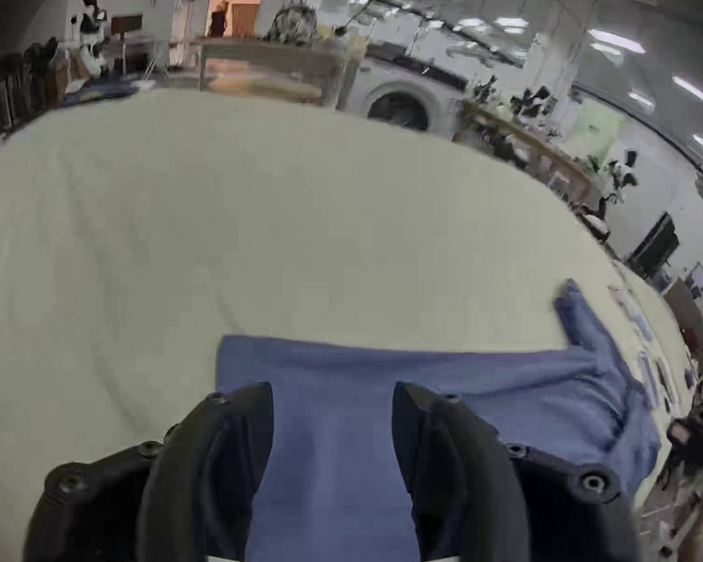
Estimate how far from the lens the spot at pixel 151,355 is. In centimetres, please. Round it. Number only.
15
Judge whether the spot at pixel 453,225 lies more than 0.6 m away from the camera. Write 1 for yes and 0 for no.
0
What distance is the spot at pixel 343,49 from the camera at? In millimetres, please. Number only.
976
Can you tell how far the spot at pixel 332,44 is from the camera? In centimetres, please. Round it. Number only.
97
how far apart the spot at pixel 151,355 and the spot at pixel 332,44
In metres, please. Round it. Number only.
1.47
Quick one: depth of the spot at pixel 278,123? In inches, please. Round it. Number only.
18
